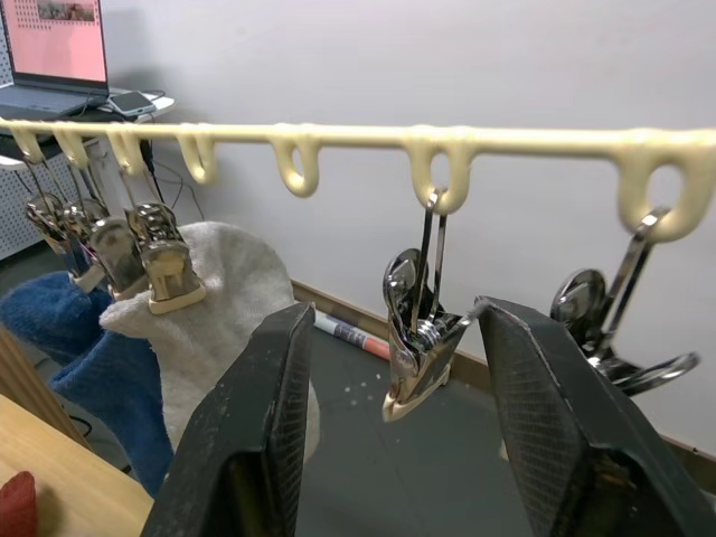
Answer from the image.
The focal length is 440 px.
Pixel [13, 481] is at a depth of 0.29 m.
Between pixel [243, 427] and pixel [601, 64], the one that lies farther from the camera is pixel [601, 64].
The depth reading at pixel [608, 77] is 0.67 m.
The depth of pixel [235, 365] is 0.08 m.
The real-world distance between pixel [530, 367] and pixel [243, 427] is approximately 0.05 m.
